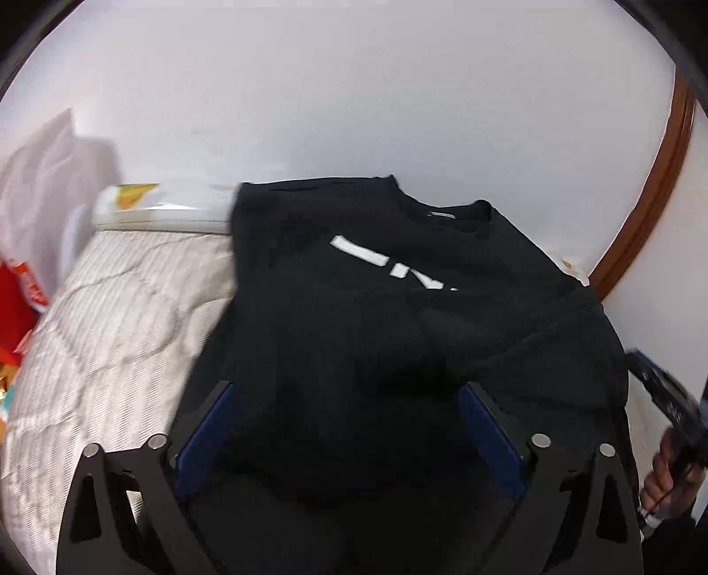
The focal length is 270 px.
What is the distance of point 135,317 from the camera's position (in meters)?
0.176

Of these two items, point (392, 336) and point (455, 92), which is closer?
point (392, 336)

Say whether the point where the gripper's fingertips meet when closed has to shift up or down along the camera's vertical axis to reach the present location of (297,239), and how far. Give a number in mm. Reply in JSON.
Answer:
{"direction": "up", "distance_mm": 94}

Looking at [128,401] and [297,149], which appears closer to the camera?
[128,401]

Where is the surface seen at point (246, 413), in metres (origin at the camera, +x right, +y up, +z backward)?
(-0.062, -0.065, -0.144)

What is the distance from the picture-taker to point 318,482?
127 mm

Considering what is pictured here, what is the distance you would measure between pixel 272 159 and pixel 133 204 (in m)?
0.179

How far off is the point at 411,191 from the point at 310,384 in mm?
292

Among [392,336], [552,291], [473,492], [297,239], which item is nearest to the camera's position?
[473,492]

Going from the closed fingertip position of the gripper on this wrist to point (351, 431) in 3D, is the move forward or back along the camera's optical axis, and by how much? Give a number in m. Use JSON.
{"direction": "forward", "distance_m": 0.022}

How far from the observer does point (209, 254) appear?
0.812ft

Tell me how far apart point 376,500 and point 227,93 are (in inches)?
15.87

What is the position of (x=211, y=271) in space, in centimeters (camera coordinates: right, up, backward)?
(-13.2, 3.0, -23.4)

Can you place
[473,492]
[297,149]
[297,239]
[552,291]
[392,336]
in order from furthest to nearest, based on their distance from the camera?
[552,291]
[297,149]
[297,239]
[392,336]
[473,492]

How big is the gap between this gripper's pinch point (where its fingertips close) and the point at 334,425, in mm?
46

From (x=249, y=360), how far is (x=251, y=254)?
0.094 metres

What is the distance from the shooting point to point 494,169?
0.326m

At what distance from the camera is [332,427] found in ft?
0.498

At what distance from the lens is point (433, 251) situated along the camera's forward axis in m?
0.302

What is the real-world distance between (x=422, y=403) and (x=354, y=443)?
0.057 meters

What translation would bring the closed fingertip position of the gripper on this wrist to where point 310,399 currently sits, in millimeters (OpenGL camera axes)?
(-24, -24, -30)

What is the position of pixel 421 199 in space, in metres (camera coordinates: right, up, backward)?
(0.101, 0.147, -0.354)

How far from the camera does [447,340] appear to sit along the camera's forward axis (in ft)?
0.692

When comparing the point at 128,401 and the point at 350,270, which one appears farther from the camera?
the point at 350,270

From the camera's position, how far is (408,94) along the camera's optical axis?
25.2cm

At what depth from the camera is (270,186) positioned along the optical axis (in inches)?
10.73

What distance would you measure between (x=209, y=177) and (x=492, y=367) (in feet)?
1.258
